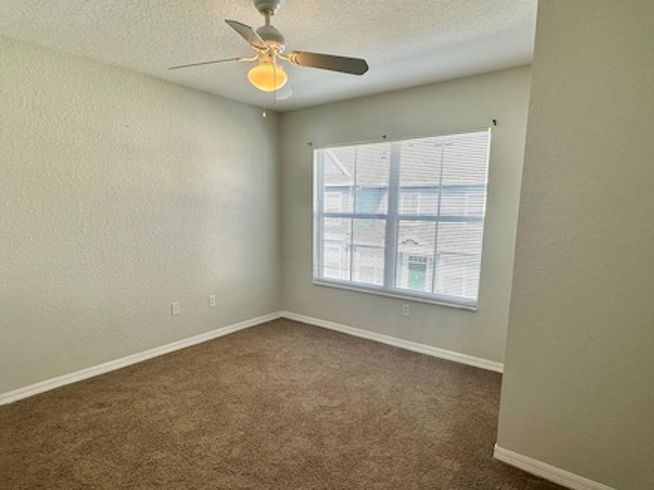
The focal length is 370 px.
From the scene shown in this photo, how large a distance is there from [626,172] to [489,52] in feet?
4.90

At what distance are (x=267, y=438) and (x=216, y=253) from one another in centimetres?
214

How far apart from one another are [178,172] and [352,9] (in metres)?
2.07

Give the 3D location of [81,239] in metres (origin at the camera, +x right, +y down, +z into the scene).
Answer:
(-1.88, -0.03, 2.80)

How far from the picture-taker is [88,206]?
2832mm

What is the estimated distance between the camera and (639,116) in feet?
5.20

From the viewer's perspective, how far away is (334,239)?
4165mm

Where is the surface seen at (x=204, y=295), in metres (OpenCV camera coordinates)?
(-1.24, 0.52, 3.70)

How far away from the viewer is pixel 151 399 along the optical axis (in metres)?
2.51

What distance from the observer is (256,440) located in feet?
6.87

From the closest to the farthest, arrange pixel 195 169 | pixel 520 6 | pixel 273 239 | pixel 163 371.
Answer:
pixel 520 6, pixel 163 371, pixel 195 169, pixel 273 239

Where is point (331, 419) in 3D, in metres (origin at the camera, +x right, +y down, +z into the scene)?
(0.02, 1.13, 2.33)

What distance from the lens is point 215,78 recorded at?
3203 millimetres

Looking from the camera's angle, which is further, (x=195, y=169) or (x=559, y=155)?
(x=195, y=169)

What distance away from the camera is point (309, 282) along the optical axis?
431 cm

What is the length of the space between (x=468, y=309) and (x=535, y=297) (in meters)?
1.46

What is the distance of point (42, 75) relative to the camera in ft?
8.43

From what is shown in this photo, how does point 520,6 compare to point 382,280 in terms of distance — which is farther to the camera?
point 382,280

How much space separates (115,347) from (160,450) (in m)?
1.38

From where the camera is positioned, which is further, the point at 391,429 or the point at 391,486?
the point at 391,429

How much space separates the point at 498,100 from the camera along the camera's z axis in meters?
3.06

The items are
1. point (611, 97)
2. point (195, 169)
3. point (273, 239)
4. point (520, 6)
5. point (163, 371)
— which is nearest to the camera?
point (611, 97)

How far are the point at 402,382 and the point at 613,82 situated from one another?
2.22m
